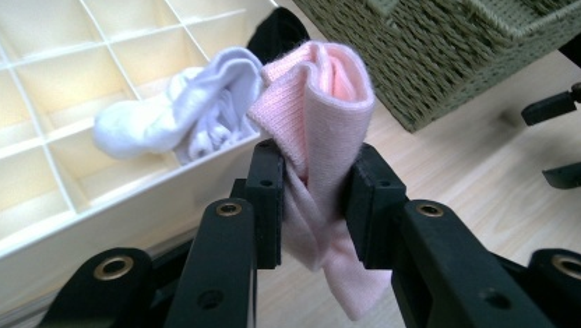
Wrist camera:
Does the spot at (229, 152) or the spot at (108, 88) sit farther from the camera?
My answer is the spot at (108, 88).
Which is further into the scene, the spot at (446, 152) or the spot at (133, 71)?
The farther one is the spot at (446, 152).
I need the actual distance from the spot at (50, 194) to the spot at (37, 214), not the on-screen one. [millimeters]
Around 14 mm.
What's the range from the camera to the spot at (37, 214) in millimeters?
I'd estimate 193 mm.
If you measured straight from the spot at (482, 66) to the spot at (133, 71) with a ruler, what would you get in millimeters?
Estimated: 266 mm.
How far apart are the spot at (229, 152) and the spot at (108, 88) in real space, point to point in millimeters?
About 148 mm.
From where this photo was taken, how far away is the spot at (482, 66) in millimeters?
Around 218 mm.
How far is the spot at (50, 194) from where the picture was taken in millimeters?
The depth is 200 mm.
